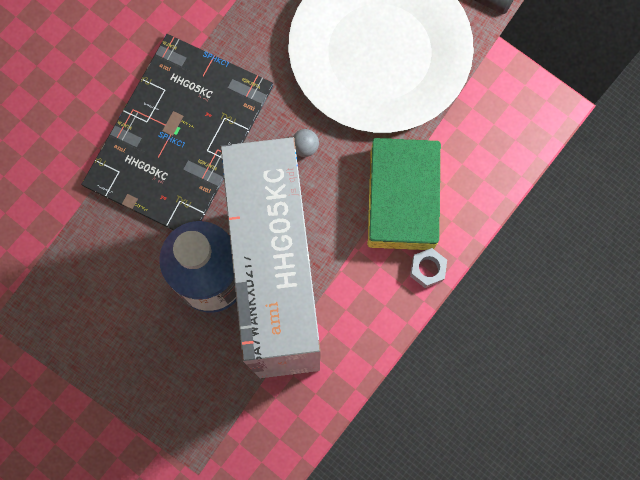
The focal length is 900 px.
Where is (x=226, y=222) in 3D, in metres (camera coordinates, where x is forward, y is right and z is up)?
(0.893, -0.093, 0.017)

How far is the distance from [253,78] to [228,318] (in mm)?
245

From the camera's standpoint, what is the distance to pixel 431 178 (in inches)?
34.06

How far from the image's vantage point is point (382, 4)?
36.98 inches

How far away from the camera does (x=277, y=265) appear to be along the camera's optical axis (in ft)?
2.221

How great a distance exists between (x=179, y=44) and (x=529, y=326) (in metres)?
1.107

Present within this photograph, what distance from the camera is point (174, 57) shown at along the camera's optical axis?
3.019 ft

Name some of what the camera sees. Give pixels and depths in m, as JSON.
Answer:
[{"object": "box", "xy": [270, 258], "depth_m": 0.678}, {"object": "sponge", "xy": [404, 194], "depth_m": 0.862}]

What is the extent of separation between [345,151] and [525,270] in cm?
100.6

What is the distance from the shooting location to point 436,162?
2.850 feet

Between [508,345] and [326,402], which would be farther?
[508,345]

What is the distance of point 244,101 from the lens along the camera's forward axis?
0.910 meters

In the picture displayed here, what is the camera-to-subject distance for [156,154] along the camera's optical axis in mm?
898

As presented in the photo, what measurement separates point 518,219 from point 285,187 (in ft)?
4.051

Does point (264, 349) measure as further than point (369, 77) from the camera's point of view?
No

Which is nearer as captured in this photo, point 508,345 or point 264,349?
point 264,349

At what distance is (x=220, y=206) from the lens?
896 millimetres

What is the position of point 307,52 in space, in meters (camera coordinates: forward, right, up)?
(0.918, -0.013, 0.191)
